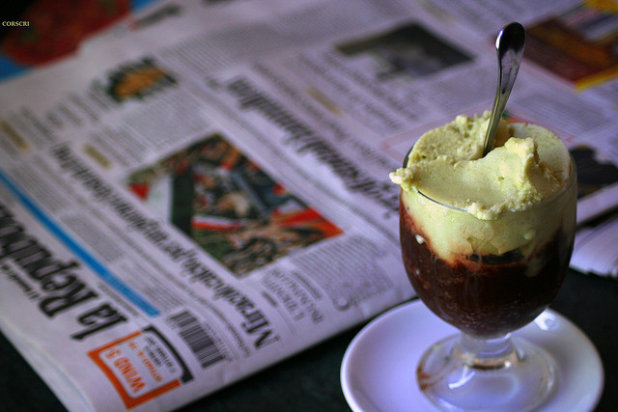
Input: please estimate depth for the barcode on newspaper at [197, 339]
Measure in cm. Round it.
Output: 56cm.
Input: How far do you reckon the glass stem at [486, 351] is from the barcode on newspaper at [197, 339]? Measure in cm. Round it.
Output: 15cm
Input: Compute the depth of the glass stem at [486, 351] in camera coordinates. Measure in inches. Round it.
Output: The depth is 21in.
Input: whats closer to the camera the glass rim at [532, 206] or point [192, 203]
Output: Going with the glass rim at [532, 206].
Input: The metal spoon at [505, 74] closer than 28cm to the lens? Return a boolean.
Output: false
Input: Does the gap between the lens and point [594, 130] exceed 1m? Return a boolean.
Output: false
